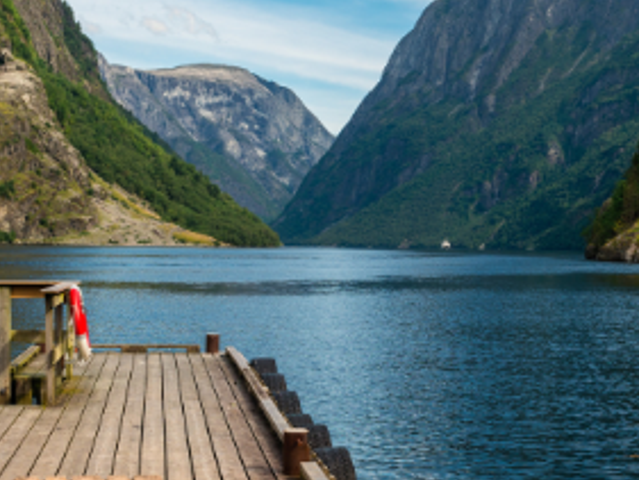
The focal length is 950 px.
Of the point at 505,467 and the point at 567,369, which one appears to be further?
the point at 567,369

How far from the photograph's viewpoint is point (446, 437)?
30.3m

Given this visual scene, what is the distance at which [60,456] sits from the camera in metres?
18.8

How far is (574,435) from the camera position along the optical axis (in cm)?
3030

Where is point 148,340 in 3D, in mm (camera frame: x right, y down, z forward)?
(-10322, 6109, 58789)

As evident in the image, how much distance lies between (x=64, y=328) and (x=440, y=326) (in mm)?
41120

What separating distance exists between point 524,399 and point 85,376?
17.2 m

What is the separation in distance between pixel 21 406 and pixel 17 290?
2944 millimetres

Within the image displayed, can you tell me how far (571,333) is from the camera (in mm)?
60944

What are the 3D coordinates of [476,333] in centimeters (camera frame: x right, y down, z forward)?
(1045, 618, 6251)

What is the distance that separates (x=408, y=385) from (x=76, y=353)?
15.4 metres

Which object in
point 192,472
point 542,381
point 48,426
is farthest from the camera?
point 542,381

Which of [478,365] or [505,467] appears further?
[478,365]

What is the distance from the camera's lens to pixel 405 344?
56.5 m

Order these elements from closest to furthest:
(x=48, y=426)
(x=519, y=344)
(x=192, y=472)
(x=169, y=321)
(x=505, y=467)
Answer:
(x=192, y=472) → (x=48, y=426) → (x=505, y=467) → (x=519, y=344) → (x=169, y=321)

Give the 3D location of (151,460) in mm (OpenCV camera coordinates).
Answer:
(-3128, 4137, 18082)

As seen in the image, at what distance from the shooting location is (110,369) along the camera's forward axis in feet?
102

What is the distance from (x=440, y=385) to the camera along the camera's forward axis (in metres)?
41.0

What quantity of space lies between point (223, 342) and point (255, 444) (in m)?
40.2

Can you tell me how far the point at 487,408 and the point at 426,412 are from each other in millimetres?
2499

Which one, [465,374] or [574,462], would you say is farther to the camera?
[465,374]

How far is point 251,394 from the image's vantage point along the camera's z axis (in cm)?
2557

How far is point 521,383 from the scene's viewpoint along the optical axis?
41.3m
